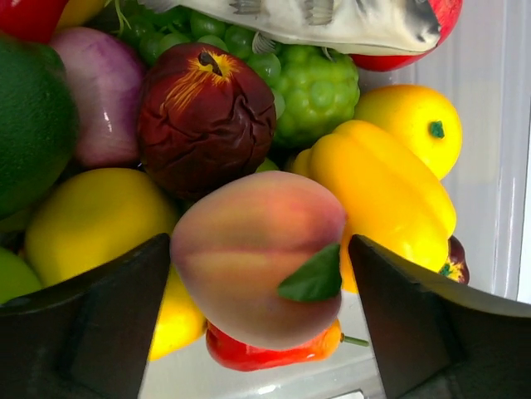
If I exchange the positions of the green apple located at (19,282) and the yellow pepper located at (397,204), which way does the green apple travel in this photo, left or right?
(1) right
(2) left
1

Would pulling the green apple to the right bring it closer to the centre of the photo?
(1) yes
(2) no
1

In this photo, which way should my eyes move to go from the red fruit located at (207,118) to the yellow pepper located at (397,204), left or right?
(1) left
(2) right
2

